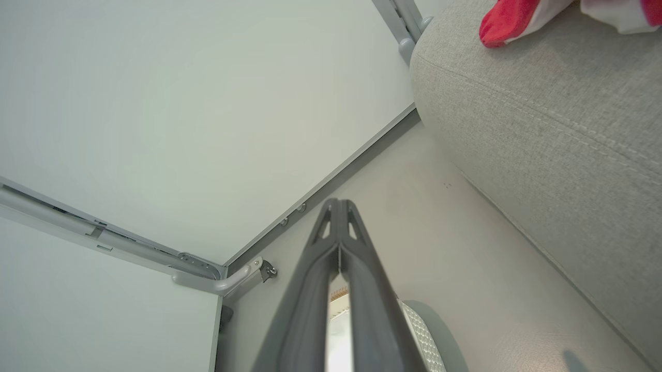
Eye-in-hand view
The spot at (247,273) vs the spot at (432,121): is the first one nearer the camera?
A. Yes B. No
B. No
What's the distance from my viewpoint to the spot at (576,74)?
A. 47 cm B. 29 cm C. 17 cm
C. 17 cm
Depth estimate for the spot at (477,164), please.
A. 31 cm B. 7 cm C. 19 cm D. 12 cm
A. 31 cm
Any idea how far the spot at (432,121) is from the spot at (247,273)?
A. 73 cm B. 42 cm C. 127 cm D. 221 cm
A. 73 cm
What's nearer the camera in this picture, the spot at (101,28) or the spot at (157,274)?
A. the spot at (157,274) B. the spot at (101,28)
B. the spot at (101,28)
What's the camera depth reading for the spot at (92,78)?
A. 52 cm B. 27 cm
A. 52 cm
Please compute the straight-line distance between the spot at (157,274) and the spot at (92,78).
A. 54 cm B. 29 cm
A. 54 cm
